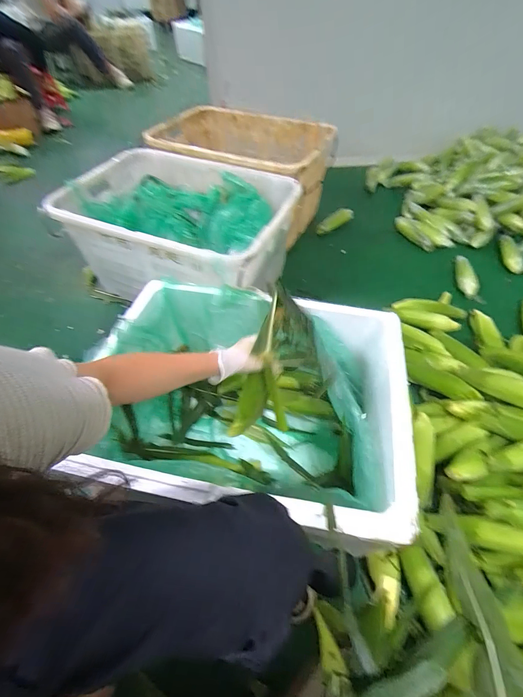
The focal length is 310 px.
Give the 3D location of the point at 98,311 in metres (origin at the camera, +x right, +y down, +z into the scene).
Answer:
(-0.616, -0.140, 1.157)

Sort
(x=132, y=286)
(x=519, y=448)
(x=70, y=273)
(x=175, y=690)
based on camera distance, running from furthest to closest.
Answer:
(x=70, y=273) → (x=132, y=286) → (x=519, y=448) → (x=175, y=690)

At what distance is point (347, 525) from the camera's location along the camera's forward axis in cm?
43.4

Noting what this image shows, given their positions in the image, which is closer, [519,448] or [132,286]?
[519,448]

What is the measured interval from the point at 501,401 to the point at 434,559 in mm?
406

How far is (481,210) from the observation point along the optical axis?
4.365 feet

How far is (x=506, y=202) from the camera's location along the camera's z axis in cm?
131.4

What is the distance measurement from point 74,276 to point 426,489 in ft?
4.285

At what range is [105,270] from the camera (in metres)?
1.015

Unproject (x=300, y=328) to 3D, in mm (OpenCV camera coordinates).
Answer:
(87, -45, 679)

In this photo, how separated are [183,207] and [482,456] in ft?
3.555

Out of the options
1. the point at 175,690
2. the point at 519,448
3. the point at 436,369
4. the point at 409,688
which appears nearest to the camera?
the point at 409,688

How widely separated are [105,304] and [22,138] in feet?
4.732

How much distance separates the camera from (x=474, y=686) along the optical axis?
0.873 ft

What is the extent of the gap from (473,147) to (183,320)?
5.826 feet

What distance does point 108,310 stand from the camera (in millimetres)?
1152

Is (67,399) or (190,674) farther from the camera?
(190,674)

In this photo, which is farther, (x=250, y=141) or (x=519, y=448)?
(x=250, y=141)

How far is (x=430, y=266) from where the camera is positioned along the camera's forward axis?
4.347 ft

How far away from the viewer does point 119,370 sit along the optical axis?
0.431 meters

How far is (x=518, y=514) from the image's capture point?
1.856 ft

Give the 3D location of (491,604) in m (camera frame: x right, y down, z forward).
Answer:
(0.210, 0.234, 0.280)

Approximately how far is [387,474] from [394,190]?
61.17 inches
